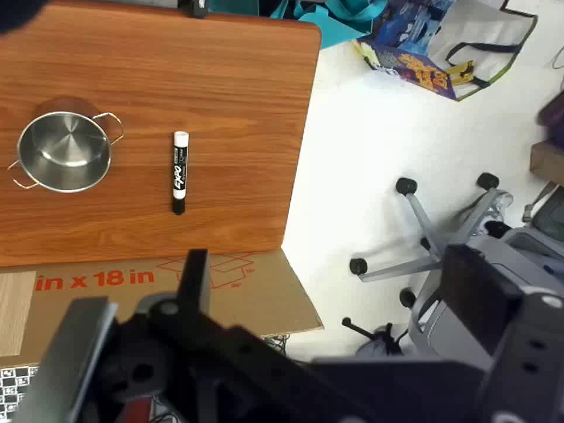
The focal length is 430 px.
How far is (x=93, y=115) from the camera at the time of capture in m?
0.506

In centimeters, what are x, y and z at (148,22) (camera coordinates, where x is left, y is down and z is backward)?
(15.0, -21.3, -47.7)

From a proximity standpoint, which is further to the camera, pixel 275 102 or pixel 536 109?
pixel 536 109

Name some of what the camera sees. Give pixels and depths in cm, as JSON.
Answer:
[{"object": "marker", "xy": [179, 167], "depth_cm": 56.9}]

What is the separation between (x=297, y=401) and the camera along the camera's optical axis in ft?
0.244

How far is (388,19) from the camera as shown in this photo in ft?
3.371

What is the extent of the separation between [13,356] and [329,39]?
2.394 ft

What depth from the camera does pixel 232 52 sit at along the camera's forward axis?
1.716 ft

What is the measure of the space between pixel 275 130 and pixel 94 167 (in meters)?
0.241

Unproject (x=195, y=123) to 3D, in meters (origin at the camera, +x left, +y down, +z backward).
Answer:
(0.113, -0.114, -0.552)

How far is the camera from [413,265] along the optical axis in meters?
1.565

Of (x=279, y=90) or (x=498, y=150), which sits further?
(x=498, y=150)

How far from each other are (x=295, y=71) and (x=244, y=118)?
0.292 ft

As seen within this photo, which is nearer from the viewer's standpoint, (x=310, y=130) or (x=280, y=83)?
(x=280, y=83)

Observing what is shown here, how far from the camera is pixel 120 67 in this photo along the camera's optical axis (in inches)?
19.32

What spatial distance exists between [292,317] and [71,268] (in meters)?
0.318

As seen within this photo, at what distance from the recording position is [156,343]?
10.3 centimetres

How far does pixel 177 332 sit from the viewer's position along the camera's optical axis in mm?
101
